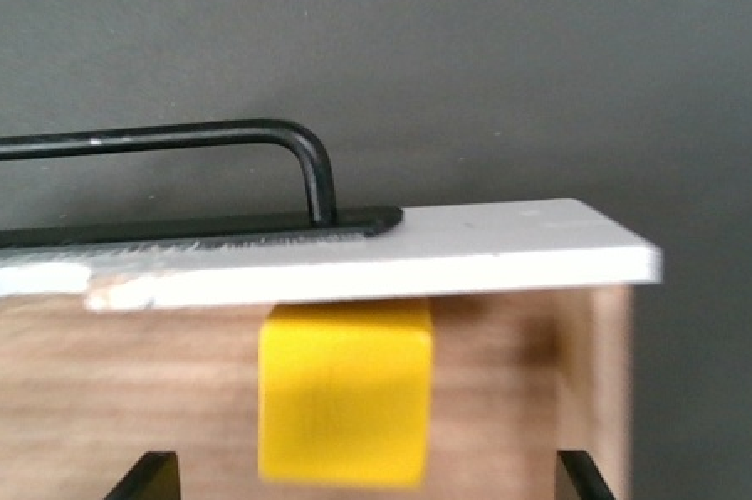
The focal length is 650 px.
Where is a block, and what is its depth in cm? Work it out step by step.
Position in the image: (344, 393)
Edge pixels: (260, 392), (431, 395)
Size in pixels = √((431 − 260)² + (395 − 392)²) = 171 px
Real size ≈ 4.8 cm
Distance from the camera = focal length × real size / size in pixels = 650 × 4.8 / 171 = 18.2 cm
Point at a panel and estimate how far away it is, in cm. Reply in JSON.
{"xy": [358, 262], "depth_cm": 16.4}
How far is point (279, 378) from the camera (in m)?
0.18
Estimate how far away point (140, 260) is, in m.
0.18
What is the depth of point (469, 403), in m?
0.24
